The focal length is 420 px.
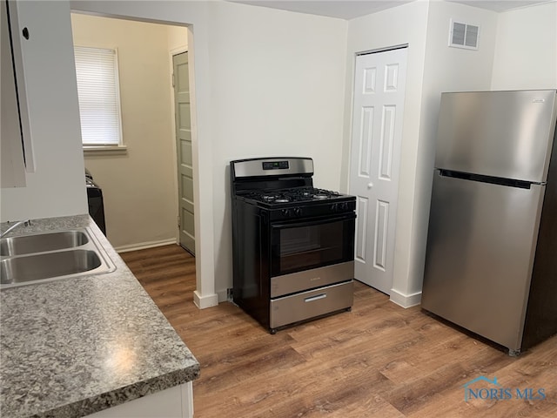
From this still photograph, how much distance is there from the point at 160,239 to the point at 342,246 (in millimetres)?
2484

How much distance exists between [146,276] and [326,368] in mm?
2088

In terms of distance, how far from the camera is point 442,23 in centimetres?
286

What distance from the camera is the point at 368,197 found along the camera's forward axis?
351 cm

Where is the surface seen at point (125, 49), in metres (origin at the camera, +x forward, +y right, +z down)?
(4.14, -1.51, -1.58)

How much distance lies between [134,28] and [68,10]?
7.12 ft

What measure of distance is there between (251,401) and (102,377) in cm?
144

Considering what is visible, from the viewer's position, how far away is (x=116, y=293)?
131cm

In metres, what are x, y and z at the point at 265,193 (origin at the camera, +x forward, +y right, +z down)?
(3.13, -0.09, -0.11)

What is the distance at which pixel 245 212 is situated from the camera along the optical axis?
116 inches

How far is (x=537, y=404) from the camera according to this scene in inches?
84.4

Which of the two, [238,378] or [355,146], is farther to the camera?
[355,146]

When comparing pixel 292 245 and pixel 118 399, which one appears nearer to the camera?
pixel 118 399

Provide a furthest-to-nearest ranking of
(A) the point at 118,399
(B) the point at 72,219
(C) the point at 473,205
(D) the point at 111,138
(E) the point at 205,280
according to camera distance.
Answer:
(D) the point at 111,138, (E) the point at 205,280, (C) the point at 473,205, (B) the point at 72,219, (A) the point at 118,399

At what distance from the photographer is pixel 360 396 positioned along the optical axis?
86.9 inches

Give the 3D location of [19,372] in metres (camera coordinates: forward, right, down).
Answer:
(0.91, -0.57, 0.36)

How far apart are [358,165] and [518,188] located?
54.6 inches

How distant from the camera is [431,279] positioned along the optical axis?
9.89 feet

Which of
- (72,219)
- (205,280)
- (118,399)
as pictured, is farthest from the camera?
(205,280)

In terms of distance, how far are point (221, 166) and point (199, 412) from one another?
1683mm

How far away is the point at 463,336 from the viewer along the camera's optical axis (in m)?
2.82

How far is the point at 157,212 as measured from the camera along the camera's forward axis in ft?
15.3

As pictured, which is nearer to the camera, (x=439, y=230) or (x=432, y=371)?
(x=432, y=371)
